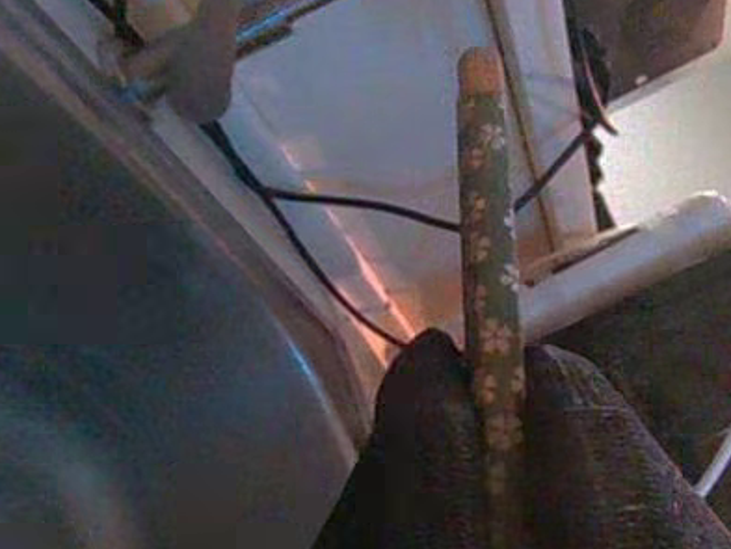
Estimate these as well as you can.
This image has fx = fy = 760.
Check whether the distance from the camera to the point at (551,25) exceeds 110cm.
no

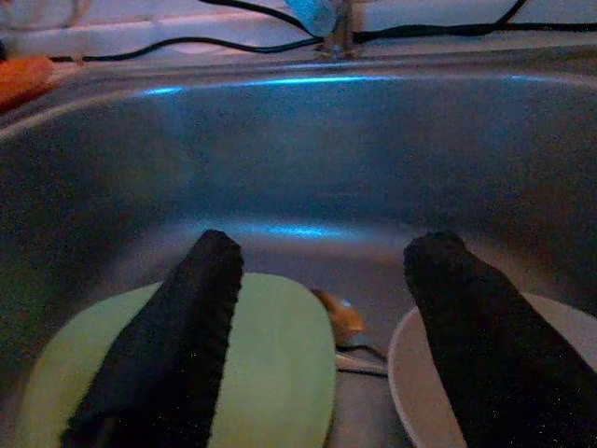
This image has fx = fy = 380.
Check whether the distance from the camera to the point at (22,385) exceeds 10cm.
yes

